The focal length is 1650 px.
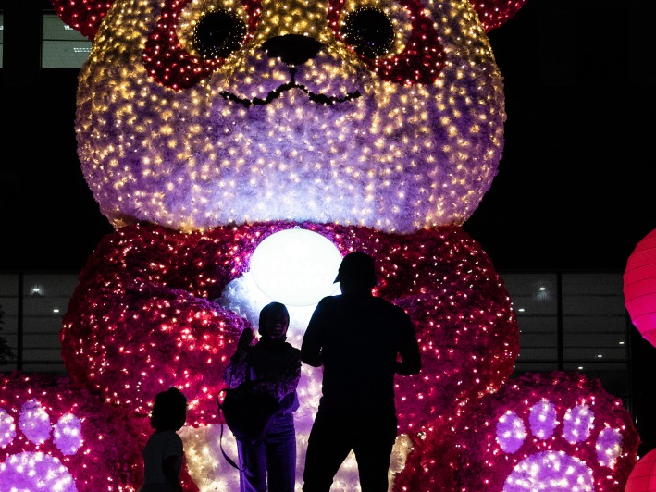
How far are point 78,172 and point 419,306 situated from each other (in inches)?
611

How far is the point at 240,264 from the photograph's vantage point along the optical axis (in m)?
8.91

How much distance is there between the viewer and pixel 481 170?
30.7 feet

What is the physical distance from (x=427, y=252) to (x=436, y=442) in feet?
3.43

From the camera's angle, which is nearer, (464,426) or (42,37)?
(464,426)

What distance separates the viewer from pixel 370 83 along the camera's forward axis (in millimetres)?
9032

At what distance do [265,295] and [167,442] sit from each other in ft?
5.01

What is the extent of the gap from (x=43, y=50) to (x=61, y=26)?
1.53 ft

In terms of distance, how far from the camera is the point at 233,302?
8959 mm

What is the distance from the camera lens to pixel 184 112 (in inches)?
356

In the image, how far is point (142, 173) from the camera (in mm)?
9153

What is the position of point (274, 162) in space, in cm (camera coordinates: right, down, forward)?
(-29, -46, 897)

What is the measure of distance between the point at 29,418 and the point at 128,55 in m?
2.08

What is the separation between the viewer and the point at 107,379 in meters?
8.80

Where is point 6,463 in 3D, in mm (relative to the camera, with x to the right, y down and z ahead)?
(-1722, 1169, 8815)

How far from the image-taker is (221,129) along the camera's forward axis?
8.99 meters

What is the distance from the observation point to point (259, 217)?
9.08 metres

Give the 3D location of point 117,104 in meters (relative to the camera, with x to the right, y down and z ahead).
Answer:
(-1.17, -0.79, 9.16)

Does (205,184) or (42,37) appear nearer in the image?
(205,184)

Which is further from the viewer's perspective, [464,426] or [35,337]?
[35,337]

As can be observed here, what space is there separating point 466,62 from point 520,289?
14.8 metres
